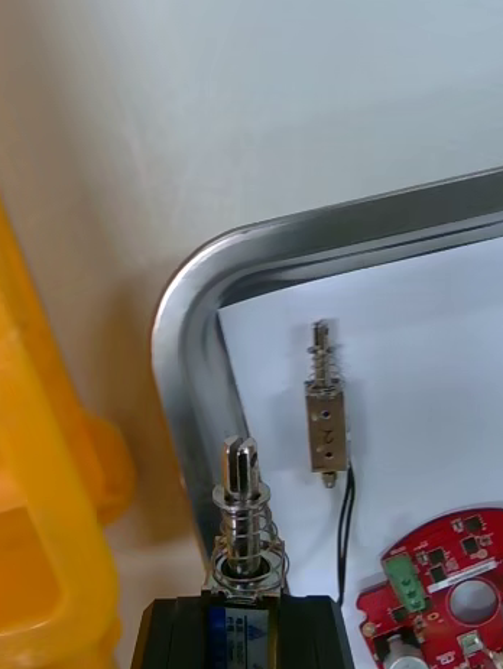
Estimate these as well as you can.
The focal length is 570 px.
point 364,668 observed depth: 24cm
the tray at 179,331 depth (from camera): 17cm
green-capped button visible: false
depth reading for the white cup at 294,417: not in frame
